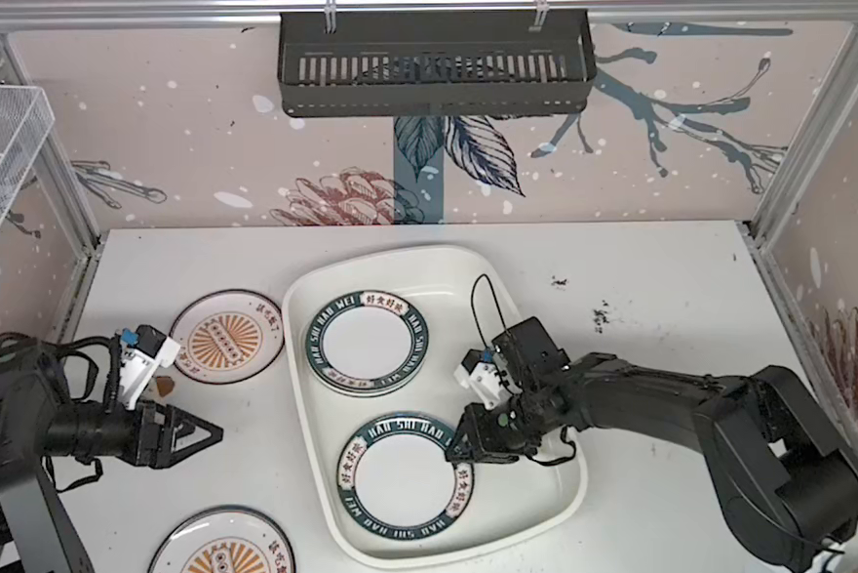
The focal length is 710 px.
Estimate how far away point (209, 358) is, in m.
1.062
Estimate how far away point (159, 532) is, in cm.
89.9
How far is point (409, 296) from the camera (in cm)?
109.4
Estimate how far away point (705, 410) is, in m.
0.545
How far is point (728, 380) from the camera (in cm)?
58.6
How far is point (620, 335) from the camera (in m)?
1.109
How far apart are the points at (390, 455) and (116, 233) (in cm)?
64.2
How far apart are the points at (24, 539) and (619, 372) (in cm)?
52.8
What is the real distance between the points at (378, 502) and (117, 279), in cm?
58.9
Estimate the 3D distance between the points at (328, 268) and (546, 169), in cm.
42.0
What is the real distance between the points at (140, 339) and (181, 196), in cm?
50.4
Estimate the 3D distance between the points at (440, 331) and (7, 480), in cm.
70.4
